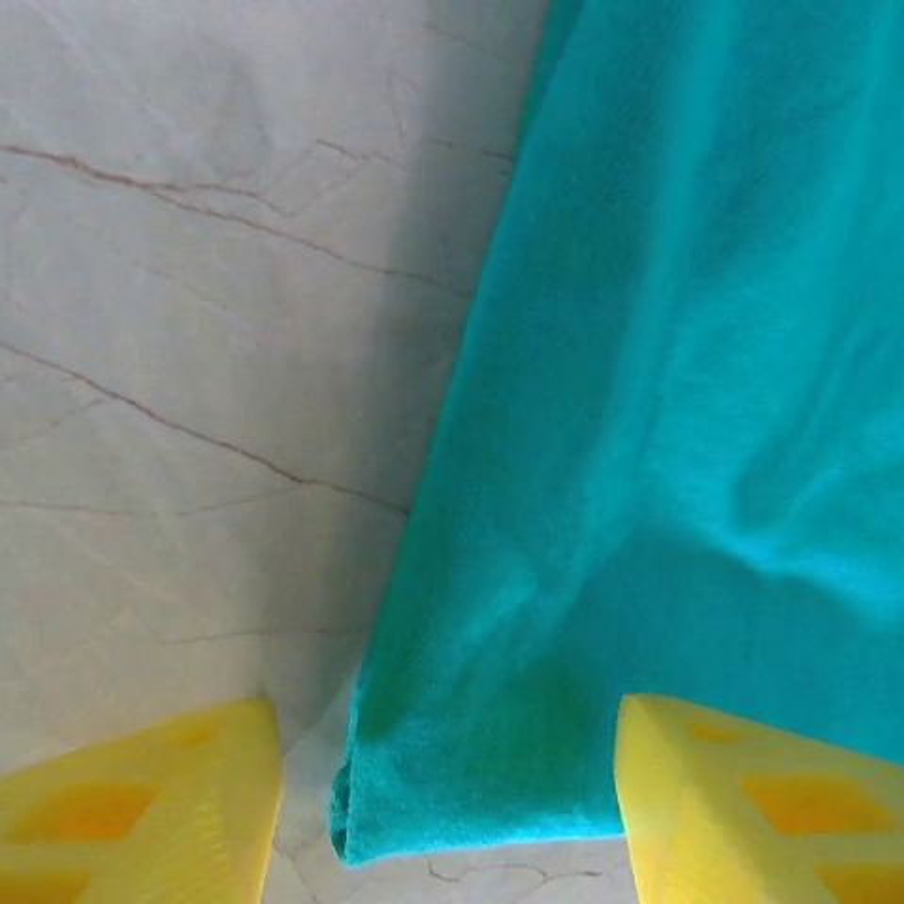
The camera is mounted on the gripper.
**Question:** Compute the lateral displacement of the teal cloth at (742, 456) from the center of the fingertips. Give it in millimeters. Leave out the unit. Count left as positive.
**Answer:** -39

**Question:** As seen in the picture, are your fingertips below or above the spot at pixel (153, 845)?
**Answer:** above

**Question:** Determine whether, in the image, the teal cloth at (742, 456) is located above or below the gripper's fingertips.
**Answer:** above

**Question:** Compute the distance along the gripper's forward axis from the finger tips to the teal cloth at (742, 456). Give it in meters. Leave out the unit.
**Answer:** 0.018

